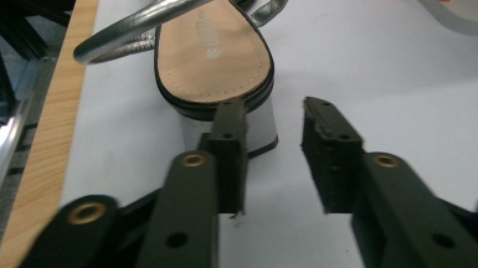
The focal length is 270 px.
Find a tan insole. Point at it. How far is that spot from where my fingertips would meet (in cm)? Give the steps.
Where the fingertips would meet: at (281, 129), depth ≈ 11.2 cm
Tan insole: at (214, 58), depth ≈ 12.1 cm
Forward = object depth - fingertip depth = 12.1 - 11.2 = 0.9 cm
Right of the fingertips ≈ -2.9 cm
Down from the fingertips ≈ -3.1 cm
Distance = sqrt(forward^2 + right^2 + down^2) = sqrt(0.9^2 + (-2.9)^2 + (-3.1)^2) = 4.3 cm
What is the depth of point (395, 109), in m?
0.168
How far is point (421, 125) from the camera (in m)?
0.161
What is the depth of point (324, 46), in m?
0.202
